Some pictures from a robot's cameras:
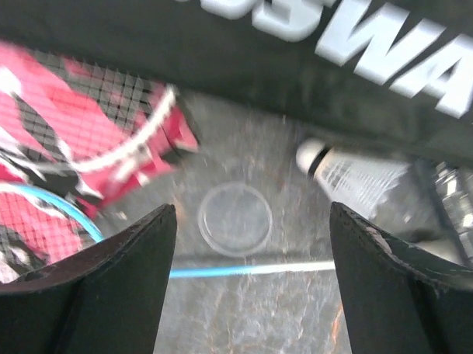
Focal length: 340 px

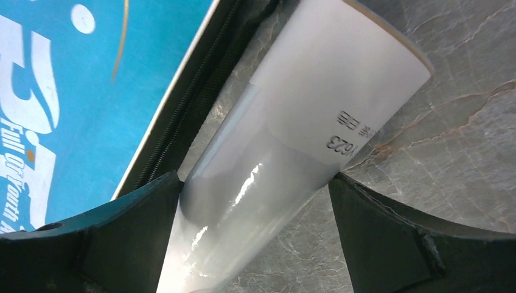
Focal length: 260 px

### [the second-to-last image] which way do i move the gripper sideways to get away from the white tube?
Left

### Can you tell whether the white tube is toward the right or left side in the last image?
Right

